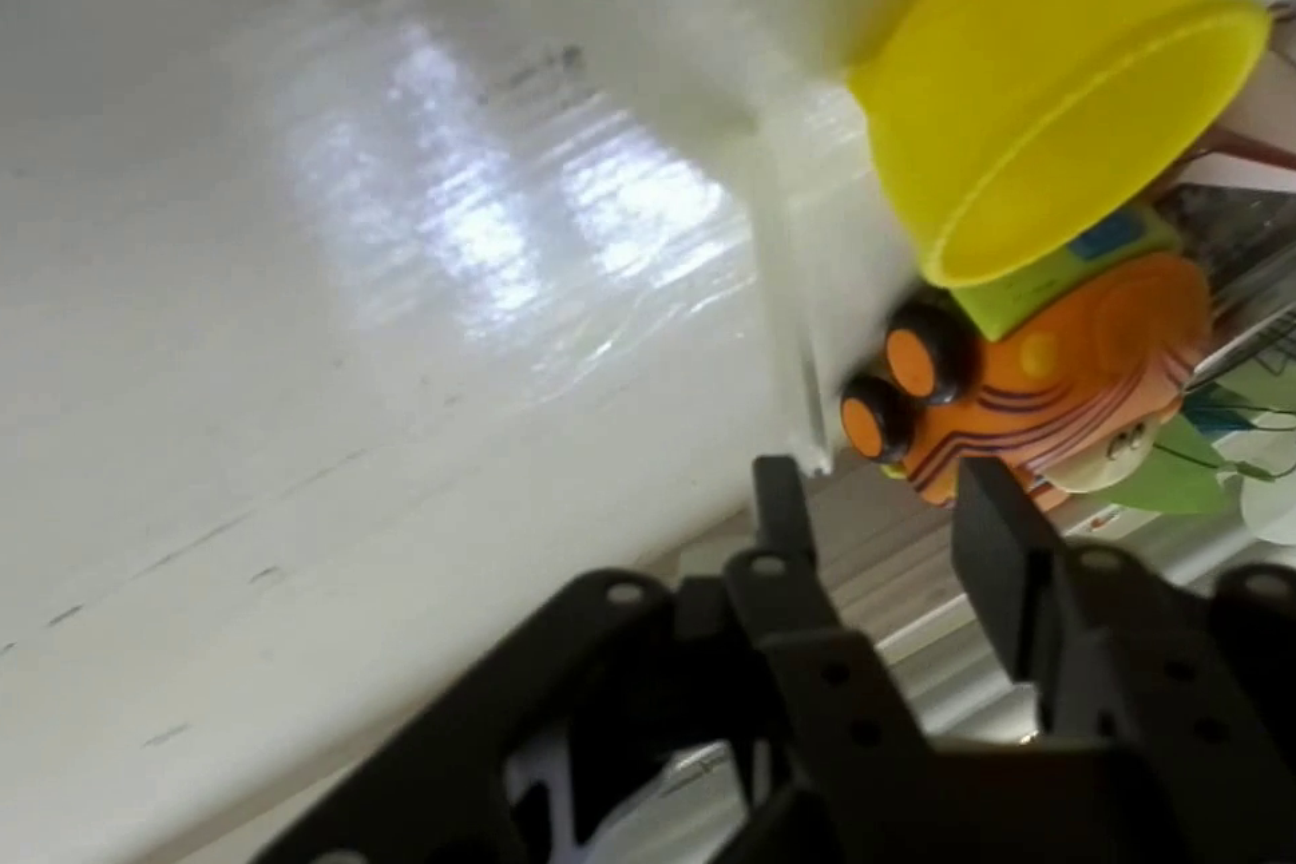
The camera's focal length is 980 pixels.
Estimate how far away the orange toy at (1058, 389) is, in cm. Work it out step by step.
Physical size ≈ 10.4 cm
Edges: (847, 432), (1199, 361)
Size in the image = √((1199 − 847)² + (432 − 361)²) = 359 px
Depth = focal length × physical size / size in the image = 980 × 10.4 / 359 = 28.4 cm
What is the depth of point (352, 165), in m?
0.114
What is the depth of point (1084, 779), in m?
0.091
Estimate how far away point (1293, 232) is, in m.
0.304
